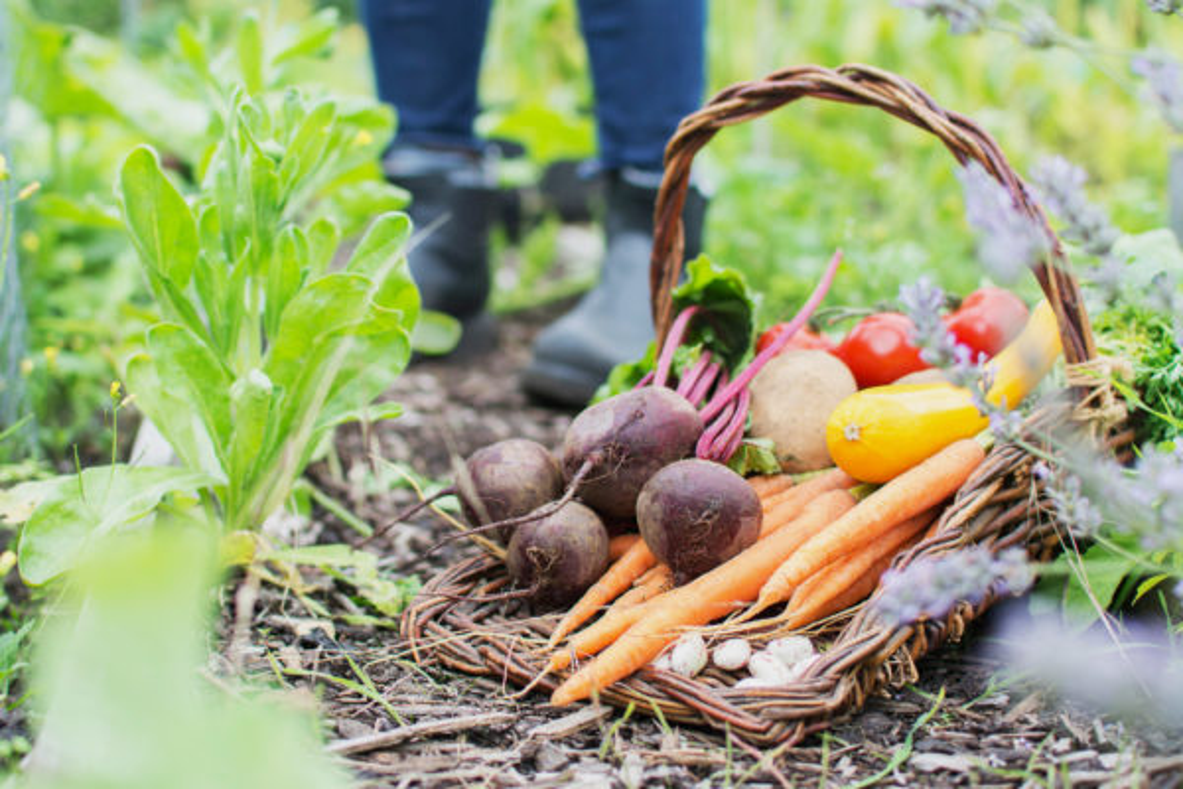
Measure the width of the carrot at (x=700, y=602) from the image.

2.4 centimetres

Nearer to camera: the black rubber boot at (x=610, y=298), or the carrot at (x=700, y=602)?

The carrot

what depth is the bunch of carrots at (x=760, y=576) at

100.6 centimetres

